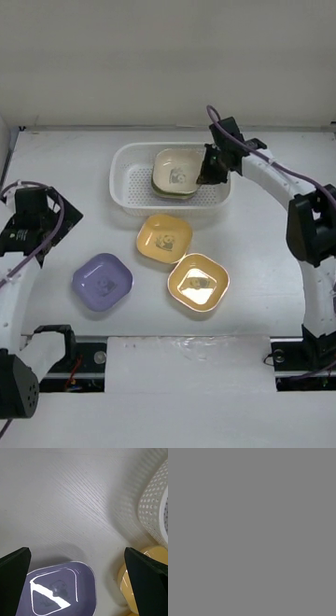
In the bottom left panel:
[INFO] farther from lens, the point at (x=141, y=577) or the purple plate at (x=59, y=594): the purple plate at (x=59, y=594)
[INFO] point-to-point distance the purple plate at (x=59, y=594)–the point at (x=135, y=585): 22 centimetres
[INFO] distance to the point at (x=64, y=528) minus distance to the point at (x=2, y=475): 5 centimetres
[INFO] estimated depth of the point at (x=58, y=460): 26 centimetres
[INFO] est. distance the point at (x=64, y=528) to the point at (x=58, y=460): 11 centimetres
